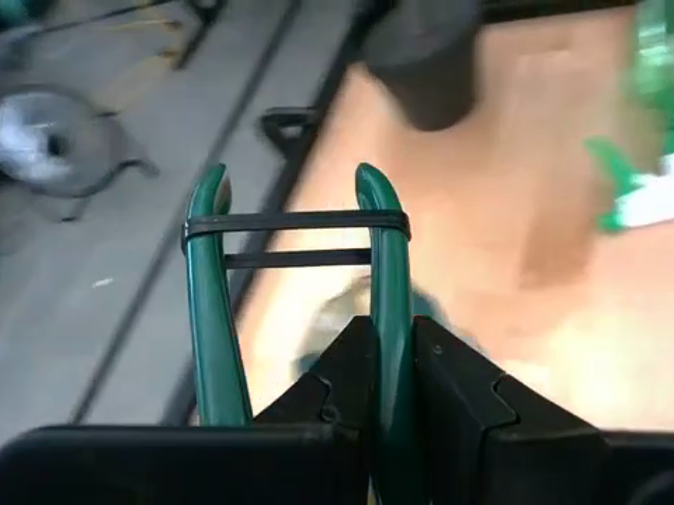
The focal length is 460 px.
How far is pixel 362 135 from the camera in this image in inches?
19.24

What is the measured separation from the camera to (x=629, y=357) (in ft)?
0.945

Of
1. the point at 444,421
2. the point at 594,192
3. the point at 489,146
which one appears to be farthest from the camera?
the point at 489,146

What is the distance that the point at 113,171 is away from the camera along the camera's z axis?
2.145 meters

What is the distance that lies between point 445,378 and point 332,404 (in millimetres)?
21

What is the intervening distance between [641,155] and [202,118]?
7.040ft

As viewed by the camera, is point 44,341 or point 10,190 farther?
point 10,190

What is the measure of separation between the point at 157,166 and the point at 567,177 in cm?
212.2

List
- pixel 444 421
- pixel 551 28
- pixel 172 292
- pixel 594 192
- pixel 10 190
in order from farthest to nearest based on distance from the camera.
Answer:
pixel 10 190 → pixel 172 292 → pixel 551 28 → pixel 594 192 → pixel 444 421

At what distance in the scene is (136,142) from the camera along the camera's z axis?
2371 mm

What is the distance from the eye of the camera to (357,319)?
10.3 centimetres

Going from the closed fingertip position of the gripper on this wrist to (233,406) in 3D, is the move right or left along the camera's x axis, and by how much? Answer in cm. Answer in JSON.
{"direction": "left", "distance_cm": 3.3}

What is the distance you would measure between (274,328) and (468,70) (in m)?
0.286

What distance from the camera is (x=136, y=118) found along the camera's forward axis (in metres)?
2.494

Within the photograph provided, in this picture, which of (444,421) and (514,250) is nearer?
(444,421)

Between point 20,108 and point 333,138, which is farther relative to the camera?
point 20,108

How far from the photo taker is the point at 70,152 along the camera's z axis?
6.681 feet

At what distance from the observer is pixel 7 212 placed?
8.487ft

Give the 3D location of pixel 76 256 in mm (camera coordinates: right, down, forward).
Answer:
(-1197, 16, 2103)

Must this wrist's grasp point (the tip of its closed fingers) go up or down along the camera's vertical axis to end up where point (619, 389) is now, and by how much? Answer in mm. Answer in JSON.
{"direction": "down", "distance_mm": 67}

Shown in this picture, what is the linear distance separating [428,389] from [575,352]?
0.882 feet

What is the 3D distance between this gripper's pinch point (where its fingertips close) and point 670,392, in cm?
25.9

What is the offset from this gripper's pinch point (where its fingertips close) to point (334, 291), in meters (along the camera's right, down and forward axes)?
(-0.014, 0.015, 0.300)

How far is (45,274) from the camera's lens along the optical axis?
7.019 ft

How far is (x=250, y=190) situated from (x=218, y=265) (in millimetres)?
1746

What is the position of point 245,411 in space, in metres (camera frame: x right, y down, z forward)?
(-0.018, 0.032, 0.091)

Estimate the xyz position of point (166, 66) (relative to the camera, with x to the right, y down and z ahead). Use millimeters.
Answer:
(-984, -1074, 2640)
